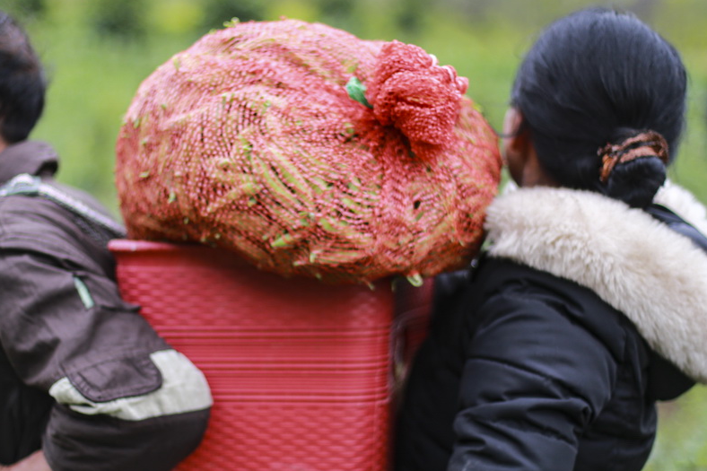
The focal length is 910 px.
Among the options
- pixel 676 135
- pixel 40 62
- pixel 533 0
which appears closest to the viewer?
pixel 676 135

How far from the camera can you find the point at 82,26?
16.5 m

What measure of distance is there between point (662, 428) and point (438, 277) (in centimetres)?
354

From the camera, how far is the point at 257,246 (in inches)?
49.1

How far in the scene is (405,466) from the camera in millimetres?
1529

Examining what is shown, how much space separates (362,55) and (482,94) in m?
12.7

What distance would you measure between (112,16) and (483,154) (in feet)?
52.5

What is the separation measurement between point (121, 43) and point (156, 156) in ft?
51.4

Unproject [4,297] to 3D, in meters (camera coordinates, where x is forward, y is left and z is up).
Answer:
(1.31, 0.51, -0.09)

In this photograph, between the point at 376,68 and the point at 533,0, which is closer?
the point at 376,68

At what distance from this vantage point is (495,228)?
140cm

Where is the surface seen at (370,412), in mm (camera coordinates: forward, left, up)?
(1391, -27, -272)

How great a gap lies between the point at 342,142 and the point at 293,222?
14 centimetres

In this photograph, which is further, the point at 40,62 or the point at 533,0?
the point at 533,0

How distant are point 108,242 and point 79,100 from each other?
938 centimetres

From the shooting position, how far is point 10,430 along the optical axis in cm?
144

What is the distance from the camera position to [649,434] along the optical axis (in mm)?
1472

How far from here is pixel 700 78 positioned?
60.5 ft

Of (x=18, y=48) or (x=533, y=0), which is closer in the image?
(x=18, y=48)

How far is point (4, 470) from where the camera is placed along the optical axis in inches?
56.0

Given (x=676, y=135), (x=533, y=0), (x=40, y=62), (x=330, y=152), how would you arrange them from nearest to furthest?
(x=330, y=152) < (x=676, y=135) < (x=40, y=62) < (x=533, y=0)

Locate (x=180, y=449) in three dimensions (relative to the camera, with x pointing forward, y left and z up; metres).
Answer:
(1.33, 0.26, -0.32)

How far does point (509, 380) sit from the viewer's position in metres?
1.26
